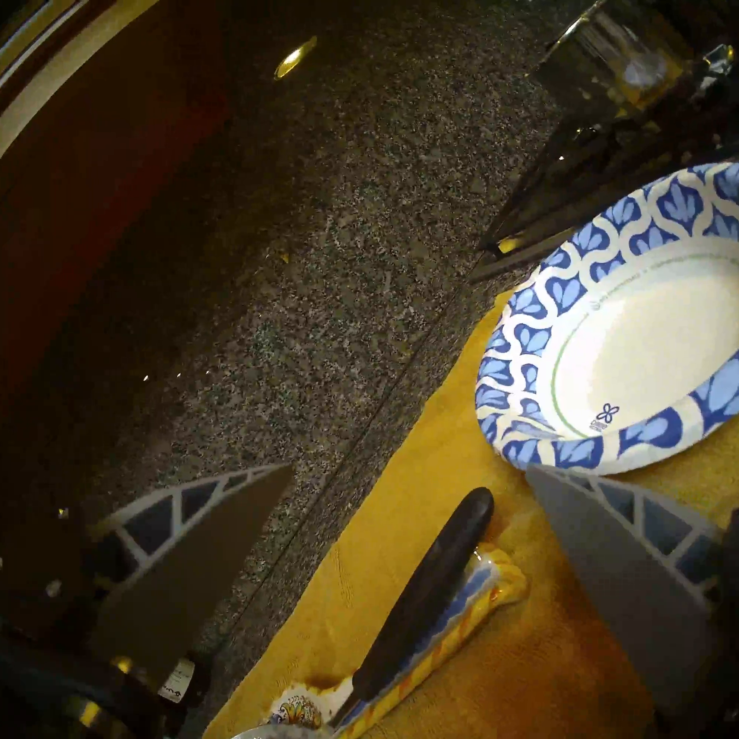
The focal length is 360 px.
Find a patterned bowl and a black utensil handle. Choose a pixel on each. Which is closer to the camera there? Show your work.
Patterned bowl: at (647, 332), depth ≈ 18.5 cm
Black utensil handle: at (425, 596), depth ≈ 15.4 cm
Depths: 15.4 < 18.5
Closer: black utensil handle
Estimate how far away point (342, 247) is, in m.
0.56
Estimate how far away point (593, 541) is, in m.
0.08
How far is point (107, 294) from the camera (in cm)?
45.3
